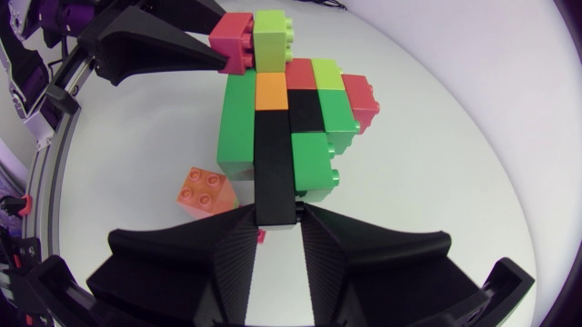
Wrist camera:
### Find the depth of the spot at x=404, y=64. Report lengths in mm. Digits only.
447

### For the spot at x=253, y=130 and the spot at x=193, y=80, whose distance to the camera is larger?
spot at x=193, y=80

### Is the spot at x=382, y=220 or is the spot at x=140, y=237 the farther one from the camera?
spot at x=382, y=220

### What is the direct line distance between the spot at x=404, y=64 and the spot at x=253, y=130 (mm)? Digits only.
521

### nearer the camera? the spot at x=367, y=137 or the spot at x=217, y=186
spot at x=217, y=186

